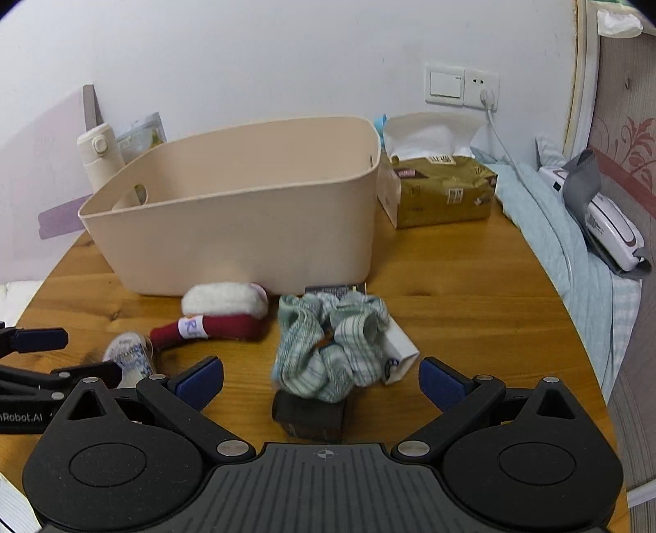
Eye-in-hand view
Query: If I'm looking through this camera, how far away is pixel (409,67)?
Options: 64.7 inches | 19.1 inches | 35.1 inches | 10.3 inches
Result: 19.1 inches
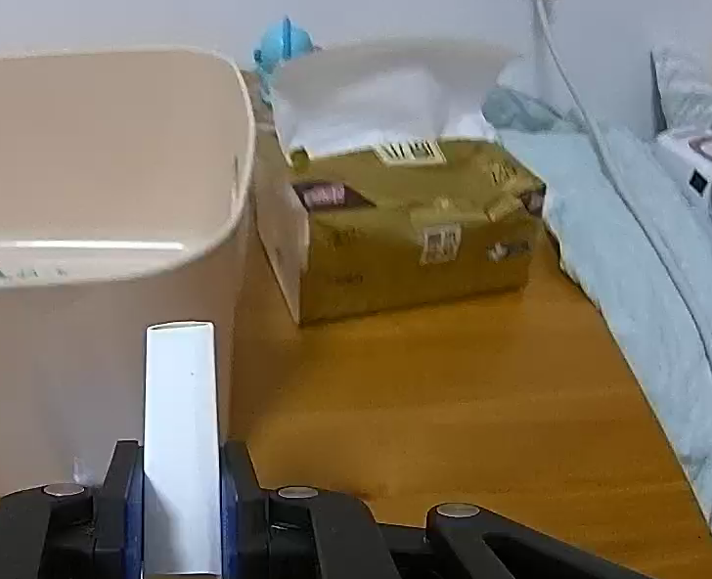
Query: If I'm looking through this camera, how far away is pixel (51,535)?
Options: 3.3 inches | 6.7 inches
Result: 3.3 inches
